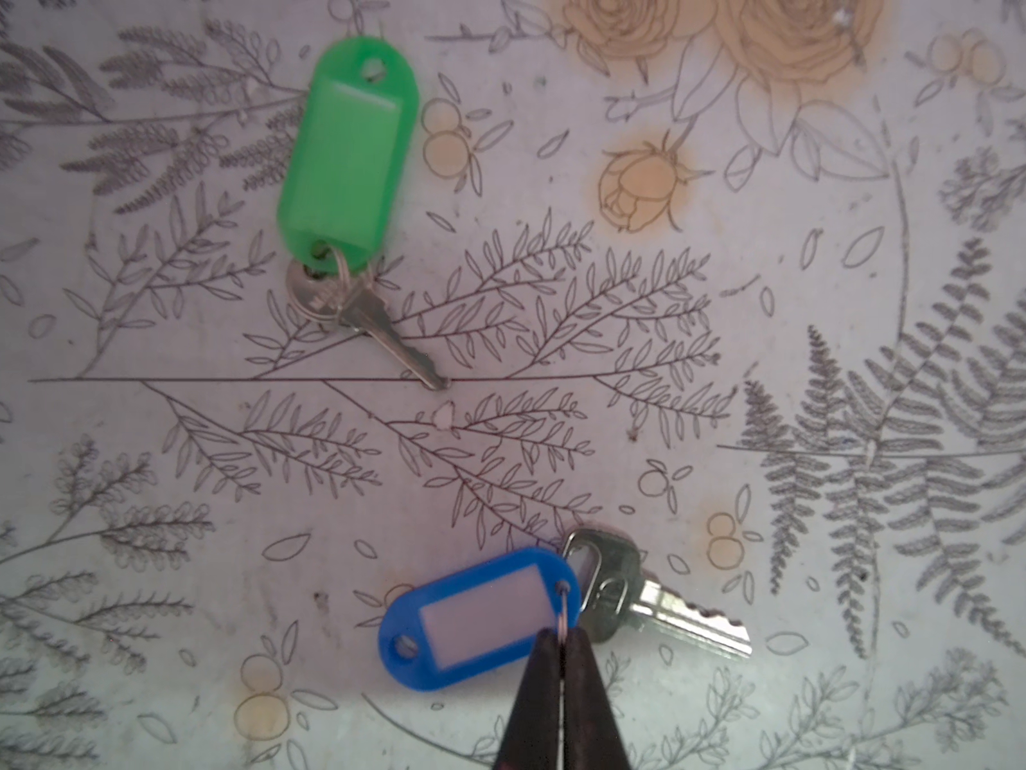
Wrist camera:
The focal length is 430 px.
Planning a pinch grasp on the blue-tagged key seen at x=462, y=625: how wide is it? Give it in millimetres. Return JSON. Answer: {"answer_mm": 22}
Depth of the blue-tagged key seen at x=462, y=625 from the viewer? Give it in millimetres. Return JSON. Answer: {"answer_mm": 101}
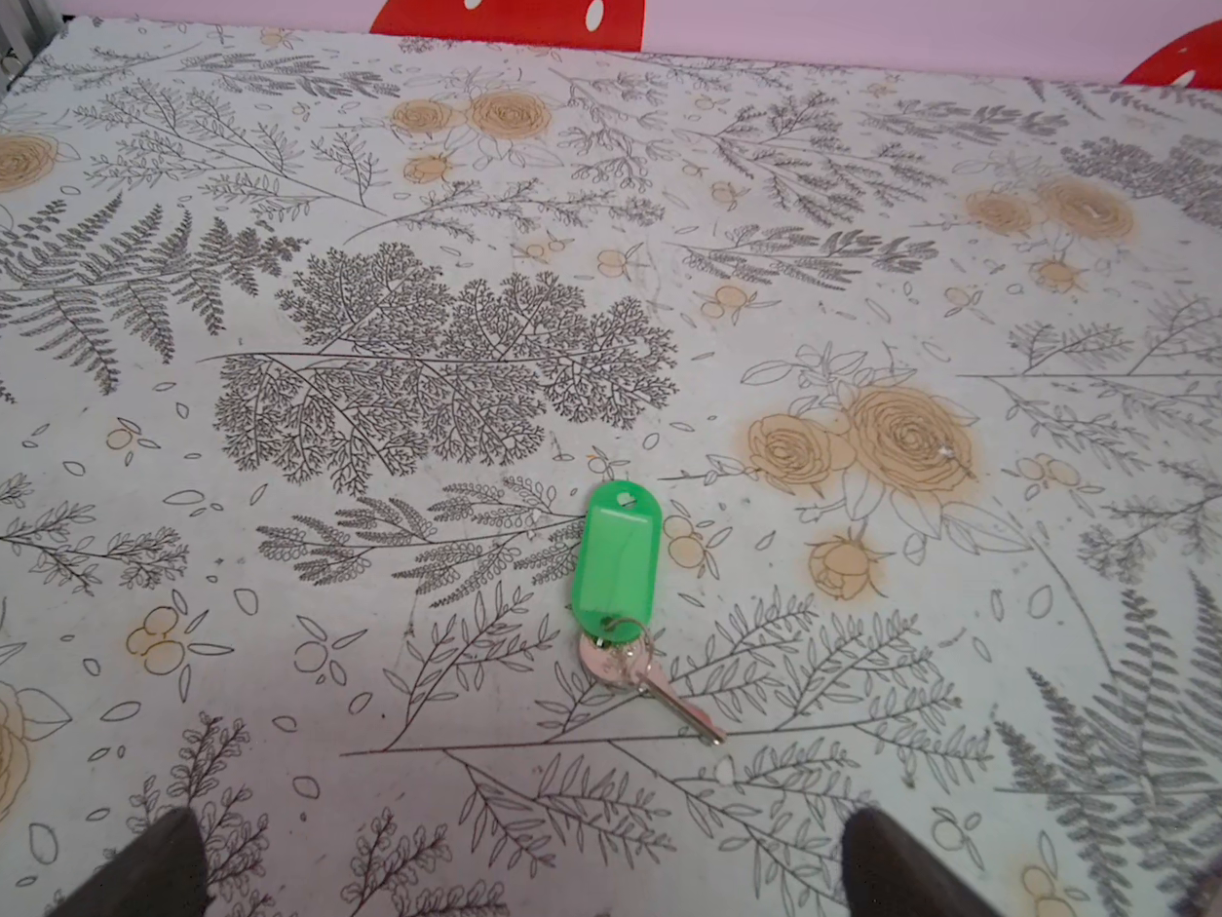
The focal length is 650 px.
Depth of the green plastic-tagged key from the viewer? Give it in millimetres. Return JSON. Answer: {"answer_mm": 183}
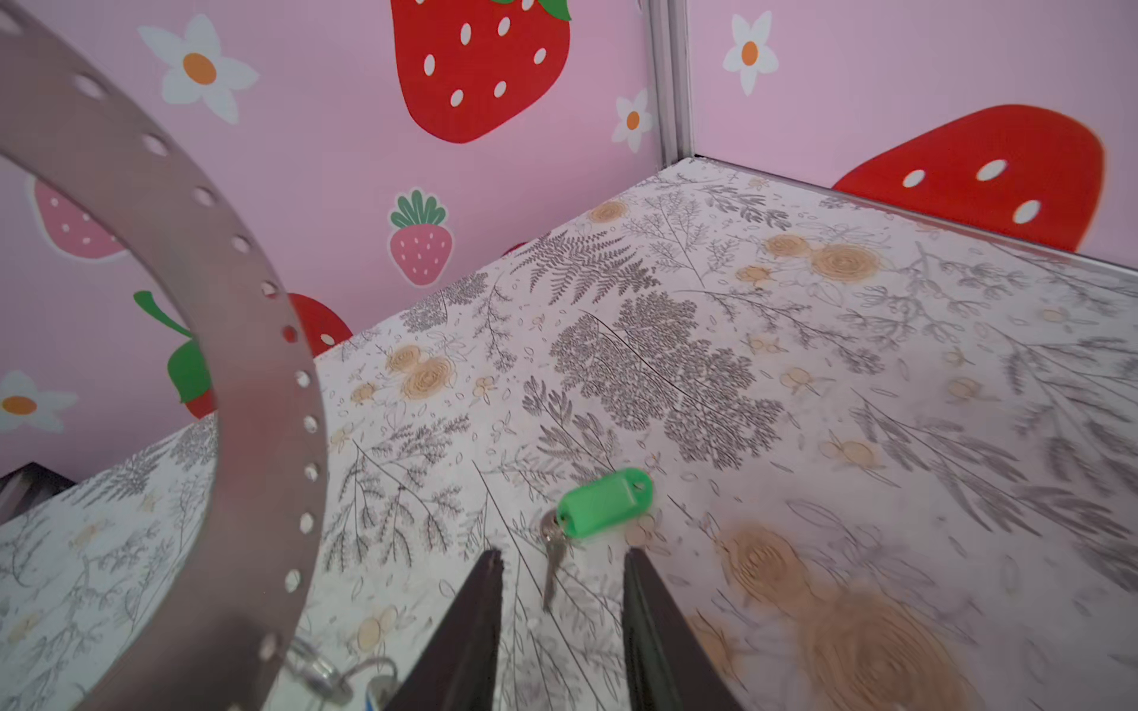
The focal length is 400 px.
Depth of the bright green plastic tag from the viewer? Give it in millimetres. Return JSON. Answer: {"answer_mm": 195}
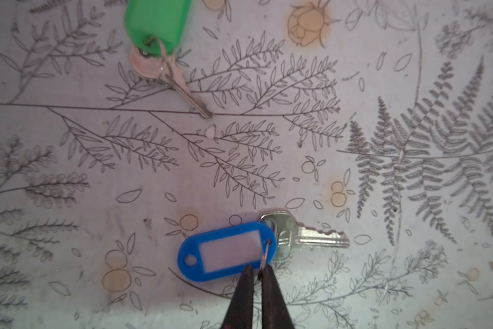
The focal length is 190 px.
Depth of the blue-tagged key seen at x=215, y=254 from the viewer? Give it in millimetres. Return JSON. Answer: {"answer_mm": 95}
